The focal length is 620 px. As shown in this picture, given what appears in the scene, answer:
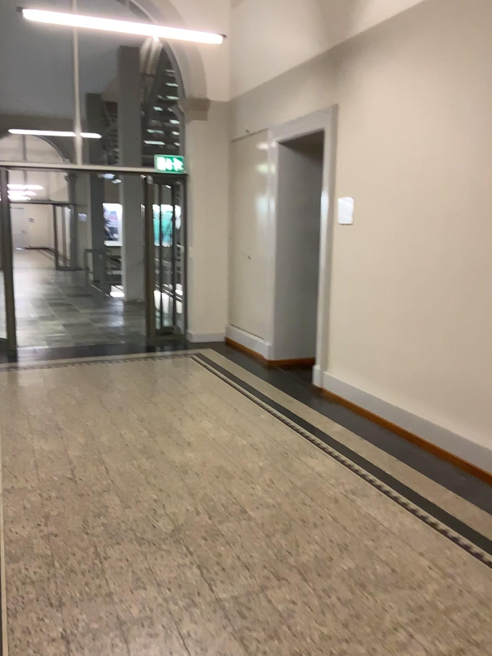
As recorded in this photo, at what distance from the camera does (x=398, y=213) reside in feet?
14.8

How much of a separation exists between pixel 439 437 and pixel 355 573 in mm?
1688

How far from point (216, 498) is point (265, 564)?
73cm

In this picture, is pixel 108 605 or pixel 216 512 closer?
pixel 108 605

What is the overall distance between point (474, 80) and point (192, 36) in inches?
88.2

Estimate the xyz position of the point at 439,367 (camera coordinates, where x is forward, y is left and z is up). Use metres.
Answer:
(4.17, -1.30, -0.27)

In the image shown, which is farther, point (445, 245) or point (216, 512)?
point (445, 245)

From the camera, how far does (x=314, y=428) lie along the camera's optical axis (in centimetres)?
469

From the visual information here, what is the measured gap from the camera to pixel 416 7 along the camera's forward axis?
4207 millimetres

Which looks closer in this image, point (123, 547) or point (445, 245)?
point (123, 547)

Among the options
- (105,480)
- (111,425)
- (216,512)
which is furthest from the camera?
(111,425)

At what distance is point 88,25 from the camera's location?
14.4 ft

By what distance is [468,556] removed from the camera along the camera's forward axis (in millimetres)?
2926

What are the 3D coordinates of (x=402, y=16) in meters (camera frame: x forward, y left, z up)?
(4.35, -1.11, 2.21)

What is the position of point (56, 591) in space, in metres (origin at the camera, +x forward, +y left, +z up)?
(2.58, 0.79, -1.09)

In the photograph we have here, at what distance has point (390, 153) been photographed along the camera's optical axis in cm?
456

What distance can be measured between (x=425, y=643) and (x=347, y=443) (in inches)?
83.1

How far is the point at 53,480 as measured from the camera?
3664 millimetres

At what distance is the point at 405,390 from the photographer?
456cm

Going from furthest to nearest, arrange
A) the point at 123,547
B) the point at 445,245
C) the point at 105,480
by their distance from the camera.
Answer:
the point at 445,245 → the point at 105,480 → the point at 123,547

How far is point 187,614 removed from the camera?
96.4 inches

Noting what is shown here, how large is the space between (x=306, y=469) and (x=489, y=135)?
2.30 m

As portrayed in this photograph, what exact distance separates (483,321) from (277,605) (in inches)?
84.5
